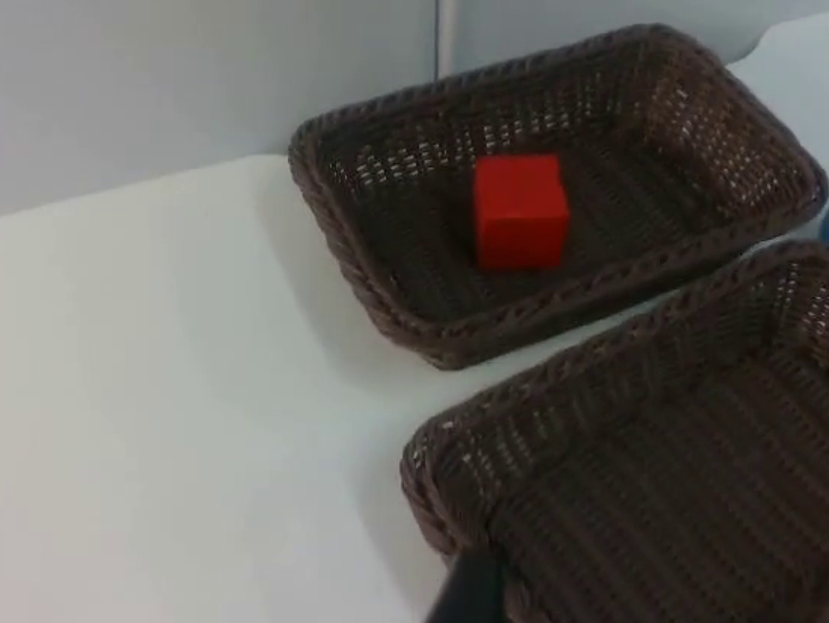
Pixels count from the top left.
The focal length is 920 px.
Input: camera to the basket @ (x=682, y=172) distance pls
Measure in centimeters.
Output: It's about 63.0 centimeters away.
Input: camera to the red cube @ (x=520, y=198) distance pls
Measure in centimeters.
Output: It's about 53.7 centimeters away.
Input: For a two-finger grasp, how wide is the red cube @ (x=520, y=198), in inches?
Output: Approximately 2.1 inches.
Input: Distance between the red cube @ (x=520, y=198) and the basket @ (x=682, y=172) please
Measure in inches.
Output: It comes to 5.9 inches.
